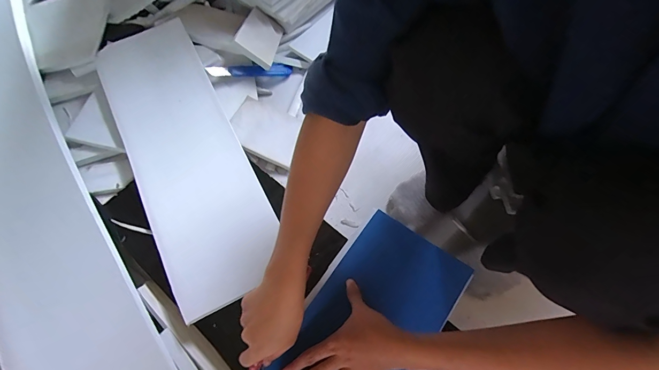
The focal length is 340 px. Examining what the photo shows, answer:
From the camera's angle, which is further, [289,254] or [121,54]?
[121,54]

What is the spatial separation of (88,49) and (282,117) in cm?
37.4

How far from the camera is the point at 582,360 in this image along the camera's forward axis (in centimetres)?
24.0

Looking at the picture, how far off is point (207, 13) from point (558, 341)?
802mm

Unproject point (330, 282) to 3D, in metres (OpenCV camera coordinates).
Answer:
(0.002, 0.131, 0.452)

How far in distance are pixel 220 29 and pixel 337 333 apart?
59.0 centimetres

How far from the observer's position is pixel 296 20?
712 millimetres

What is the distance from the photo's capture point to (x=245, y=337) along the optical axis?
37.0cm

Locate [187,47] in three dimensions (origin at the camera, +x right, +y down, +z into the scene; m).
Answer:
(-0.270, -0.261, 0.637)

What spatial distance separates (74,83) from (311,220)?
1.856 ft

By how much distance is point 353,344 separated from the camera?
14.68 inches

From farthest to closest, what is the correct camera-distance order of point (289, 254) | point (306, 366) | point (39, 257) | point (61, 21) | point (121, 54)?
point (61, 21)
point (121, 54)
point (39, 257)
point (306, 366)
point (289, 254)

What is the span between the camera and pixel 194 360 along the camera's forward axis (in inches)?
17.75

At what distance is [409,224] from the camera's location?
54.8 centimetres

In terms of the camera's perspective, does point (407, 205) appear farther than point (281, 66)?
No

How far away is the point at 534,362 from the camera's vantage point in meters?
0.261

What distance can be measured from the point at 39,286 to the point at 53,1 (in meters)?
0.557

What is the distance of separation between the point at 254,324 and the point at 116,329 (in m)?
0.293

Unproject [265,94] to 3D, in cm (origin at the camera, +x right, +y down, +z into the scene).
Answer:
(-12.8, -18.0, 66.4)

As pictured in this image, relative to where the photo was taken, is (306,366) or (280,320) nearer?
(280,320)

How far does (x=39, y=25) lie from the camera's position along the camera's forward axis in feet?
2.250

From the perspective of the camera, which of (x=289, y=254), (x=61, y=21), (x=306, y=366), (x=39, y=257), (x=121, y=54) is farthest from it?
(x=61, y=21)

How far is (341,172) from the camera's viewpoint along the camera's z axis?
1.194 ft
